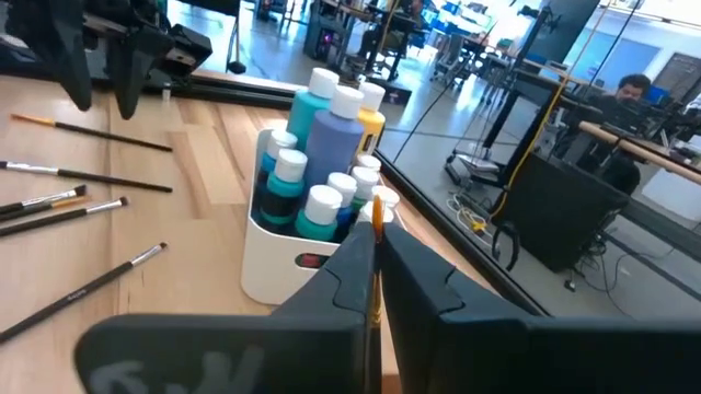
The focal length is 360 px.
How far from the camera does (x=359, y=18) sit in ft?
14.542

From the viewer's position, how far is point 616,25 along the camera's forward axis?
11.257ft

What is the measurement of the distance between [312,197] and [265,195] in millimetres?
77

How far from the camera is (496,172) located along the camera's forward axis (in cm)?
299.2

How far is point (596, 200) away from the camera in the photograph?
2.081m

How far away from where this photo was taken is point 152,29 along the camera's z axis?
28.9cm

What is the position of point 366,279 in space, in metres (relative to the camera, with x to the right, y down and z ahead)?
(0.004, 0.016, 0.070)

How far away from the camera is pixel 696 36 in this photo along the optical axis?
3224mm

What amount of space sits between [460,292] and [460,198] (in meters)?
2.770

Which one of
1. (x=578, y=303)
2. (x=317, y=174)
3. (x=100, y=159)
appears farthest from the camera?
(x=578, y=303)

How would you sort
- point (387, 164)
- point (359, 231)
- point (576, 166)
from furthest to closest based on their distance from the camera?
point (576, 166) → point (387, 164) → point (359, 231)

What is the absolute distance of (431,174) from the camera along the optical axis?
296.9 centimetres

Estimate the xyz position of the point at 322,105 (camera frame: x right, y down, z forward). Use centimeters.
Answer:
(-2.4, -9.2, 34.9)

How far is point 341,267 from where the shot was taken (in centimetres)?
7.5

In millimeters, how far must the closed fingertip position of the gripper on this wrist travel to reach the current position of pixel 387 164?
504

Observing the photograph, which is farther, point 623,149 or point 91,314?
point 623,149

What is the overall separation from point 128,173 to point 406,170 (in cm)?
260.2

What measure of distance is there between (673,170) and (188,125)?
2348 mm

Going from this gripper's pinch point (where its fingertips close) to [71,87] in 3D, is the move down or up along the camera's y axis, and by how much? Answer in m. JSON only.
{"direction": "up", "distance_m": 0.098}

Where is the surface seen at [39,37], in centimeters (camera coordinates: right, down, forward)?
(-22.1, -11.6, 25.2)

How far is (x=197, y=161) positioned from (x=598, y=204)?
233.2 cm

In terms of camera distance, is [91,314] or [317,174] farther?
[317,174]

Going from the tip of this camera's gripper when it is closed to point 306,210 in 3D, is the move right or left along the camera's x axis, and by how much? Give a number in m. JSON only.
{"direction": "left", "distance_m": 0.044}

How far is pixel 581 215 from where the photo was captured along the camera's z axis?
2.144m

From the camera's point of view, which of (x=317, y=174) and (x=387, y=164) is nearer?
(x=317, y=174)

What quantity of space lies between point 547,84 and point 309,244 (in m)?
2.750

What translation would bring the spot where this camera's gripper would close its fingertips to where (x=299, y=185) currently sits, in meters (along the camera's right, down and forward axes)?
(-0.055, -0.031, 0.222)
